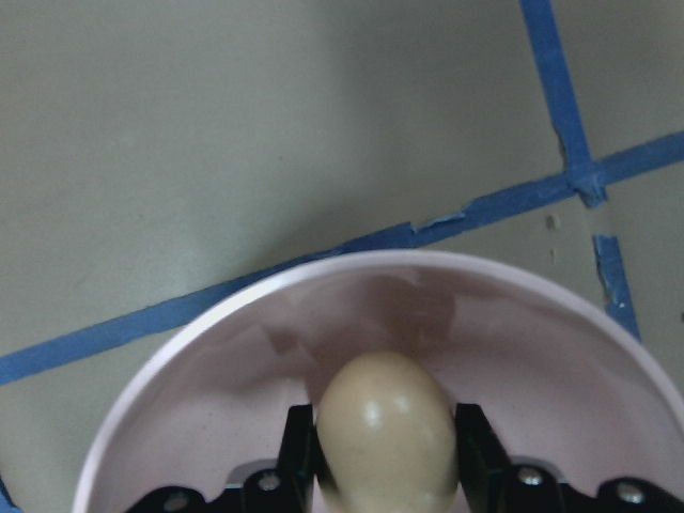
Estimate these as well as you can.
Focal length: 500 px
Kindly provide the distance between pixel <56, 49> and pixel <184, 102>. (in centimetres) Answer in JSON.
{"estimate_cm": 4.4}
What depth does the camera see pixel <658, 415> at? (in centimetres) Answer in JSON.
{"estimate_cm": 11.5}
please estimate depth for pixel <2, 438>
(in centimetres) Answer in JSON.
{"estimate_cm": 17.8}
